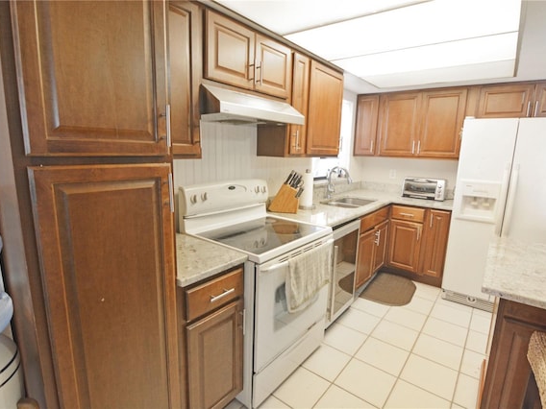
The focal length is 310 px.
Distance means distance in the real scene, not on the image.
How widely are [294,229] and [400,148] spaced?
2.20 meters

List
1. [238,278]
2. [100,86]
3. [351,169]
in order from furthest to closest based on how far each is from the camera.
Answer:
1. [351,169]
2. [238,278]
3. [100,86]

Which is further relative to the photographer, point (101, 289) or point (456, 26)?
point (456, 26)

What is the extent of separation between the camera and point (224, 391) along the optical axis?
1.54 metres

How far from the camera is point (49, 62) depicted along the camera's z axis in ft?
2.52

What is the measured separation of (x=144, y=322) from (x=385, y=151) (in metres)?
3.30

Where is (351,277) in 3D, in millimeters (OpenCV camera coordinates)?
(681, 637, 2626)

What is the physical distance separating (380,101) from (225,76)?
2522mm

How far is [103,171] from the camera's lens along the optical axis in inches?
35.7

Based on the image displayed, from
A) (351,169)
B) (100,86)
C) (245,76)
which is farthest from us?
(351,169)

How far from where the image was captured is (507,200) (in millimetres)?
2542

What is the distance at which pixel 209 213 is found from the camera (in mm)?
1927

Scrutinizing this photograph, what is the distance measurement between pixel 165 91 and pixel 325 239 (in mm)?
1335

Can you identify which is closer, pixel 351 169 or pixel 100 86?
pixel 100 86

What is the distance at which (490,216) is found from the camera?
2.69 meters

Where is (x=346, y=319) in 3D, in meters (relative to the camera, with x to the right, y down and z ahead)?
(0.63, 0.98, 2.60)

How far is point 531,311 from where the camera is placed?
3.89 feet

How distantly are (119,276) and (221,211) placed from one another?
3.43ft

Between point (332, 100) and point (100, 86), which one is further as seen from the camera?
point (332, 100)

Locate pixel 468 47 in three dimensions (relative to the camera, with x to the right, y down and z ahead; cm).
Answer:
(124, -100, 190)

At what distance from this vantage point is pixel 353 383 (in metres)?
1.88

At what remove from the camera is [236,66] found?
175cm

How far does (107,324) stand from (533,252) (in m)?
1.99
